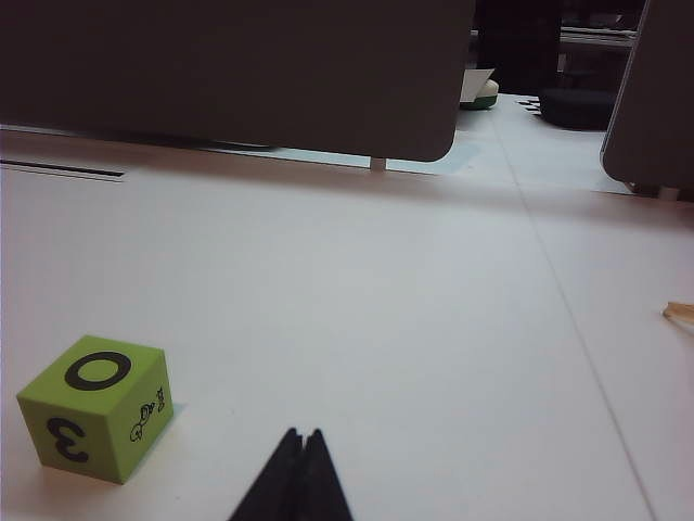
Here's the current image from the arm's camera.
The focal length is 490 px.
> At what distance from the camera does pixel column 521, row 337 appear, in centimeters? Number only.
39.5
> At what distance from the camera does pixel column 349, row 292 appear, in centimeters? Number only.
43.7
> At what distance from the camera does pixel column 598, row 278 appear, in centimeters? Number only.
48.6
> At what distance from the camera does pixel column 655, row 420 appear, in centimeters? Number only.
32.3
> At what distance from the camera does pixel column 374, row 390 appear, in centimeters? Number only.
33.2
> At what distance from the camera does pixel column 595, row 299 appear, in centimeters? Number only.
45.3
